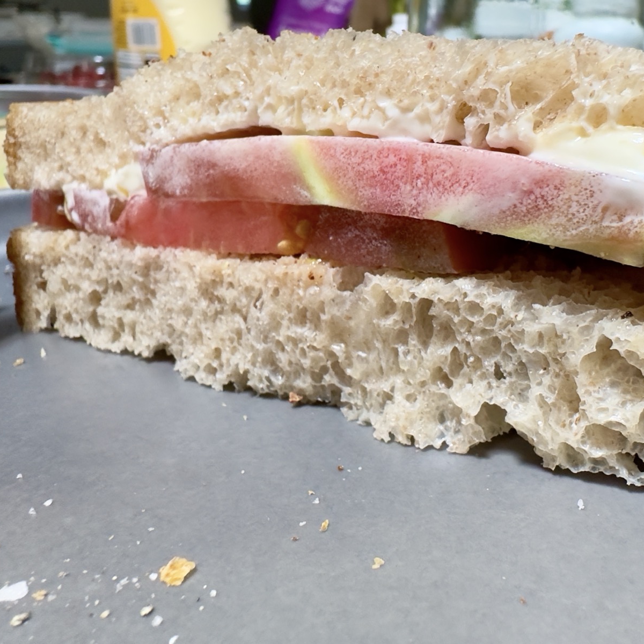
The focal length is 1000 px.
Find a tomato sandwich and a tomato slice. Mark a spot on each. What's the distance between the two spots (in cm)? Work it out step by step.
Tomato sandwich: pixel (492, 246), depth ≈ 13.1 cm
Tomato slice: pixel (278, 229), depth ≈ 13.9 cm
Gap in the image plane ≈ 2.9 cm
Depth gap = 13.9 − 13.1 = 0.8 cm
Distance = √(gap in the image plane² + depth gap²) = √(2.9² + 0.8²) = 3.0 cm
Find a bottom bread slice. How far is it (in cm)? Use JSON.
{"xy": [508, 361], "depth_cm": 12.6}
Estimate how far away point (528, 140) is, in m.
0.117
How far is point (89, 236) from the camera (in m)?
0.161
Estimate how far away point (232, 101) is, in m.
0.136
